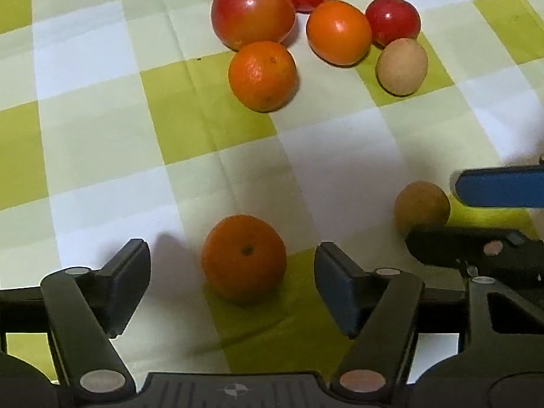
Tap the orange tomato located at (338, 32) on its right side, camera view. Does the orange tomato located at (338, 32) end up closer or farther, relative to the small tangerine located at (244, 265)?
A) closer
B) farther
A)
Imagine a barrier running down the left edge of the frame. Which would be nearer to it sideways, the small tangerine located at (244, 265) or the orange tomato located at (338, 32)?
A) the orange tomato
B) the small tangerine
B)
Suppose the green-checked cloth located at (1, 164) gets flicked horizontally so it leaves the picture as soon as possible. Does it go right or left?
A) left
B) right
A)
